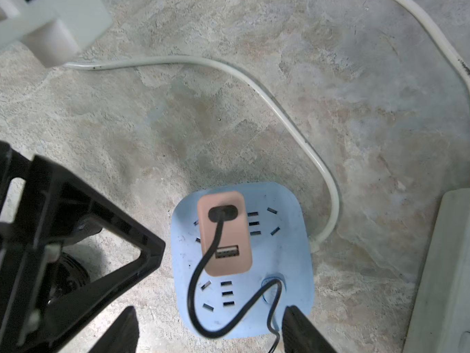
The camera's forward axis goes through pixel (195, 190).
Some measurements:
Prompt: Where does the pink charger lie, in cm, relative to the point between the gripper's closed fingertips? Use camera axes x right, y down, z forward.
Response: [1.0, -2.8, 2.2]

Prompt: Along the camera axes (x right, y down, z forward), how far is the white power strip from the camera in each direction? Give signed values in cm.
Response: [17.6, 5.3, 16.1]

